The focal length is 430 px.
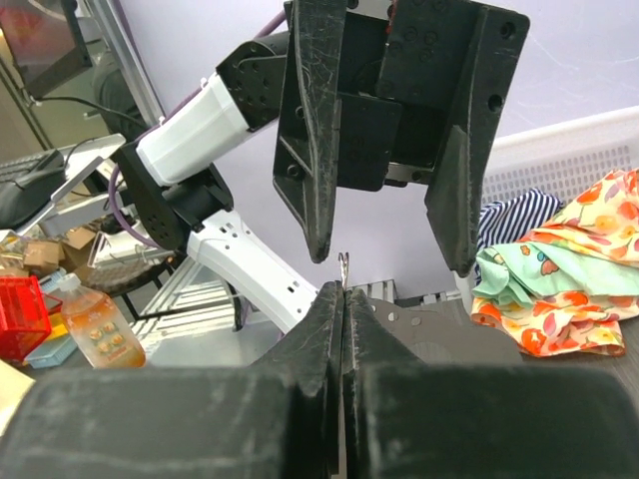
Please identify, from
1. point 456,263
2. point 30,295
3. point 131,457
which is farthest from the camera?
point 30,295

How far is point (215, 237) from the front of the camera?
49.5cm

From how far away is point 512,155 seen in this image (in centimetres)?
61.6

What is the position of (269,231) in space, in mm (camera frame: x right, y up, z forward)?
(-89, 15, 790)

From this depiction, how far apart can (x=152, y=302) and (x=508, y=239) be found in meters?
0.803

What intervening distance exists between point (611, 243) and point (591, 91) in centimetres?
23.2

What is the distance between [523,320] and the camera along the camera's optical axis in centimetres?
53.8

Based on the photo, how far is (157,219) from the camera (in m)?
0.495

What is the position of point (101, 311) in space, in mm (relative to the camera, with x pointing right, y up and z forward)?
(-359, -120, 739)

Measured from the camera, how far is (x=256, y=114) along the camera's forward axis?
347 mm

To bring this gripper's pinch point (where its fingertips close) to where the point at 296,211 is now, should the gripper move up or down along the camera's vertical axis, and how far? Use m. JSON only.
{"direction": "up", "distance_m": 0.033}

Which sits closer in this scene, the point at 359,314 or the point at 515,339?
the point at 359,314

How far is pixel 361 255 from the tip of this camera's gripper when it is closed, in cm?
65.5

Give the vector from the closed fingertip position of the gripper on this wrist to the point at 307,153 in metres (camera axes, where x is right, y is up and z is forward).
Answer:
(-0.014, 0.060, 0.055)

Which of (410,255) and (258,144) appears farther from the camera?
(410,255)

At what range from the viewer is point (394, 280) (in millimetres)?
812

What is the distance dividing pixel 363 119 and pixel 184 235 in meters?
0.331

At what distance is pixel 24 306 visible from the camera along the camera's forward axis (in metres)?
2.763

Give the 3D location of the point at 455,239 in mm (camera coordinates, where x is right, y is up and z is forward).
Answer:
(56, 0, 174)

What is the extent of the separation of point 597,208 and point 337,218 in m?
0.405

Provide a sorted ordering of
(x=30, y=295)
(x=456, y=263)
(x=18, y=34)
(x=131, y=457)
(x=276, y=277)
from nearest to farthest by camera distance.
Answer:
(x=131, y=457) < (x=456, y=263) < (x=276, y=277) < (x=18, y=34) < (x=30, y=295)

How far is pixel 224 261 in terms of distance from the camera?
49.4 centimetres

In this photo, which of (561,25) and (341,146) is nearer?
(341,146)

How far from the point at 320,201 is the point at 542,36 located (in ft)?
1.951

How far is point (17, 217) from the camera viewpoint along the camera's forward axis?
497mm

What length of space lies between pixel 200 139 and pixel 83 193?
388 mm

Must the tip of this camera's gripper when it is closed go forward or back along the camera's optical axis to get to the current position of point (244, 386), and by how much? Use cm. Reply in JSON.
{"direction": "back", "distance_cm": 11.5}
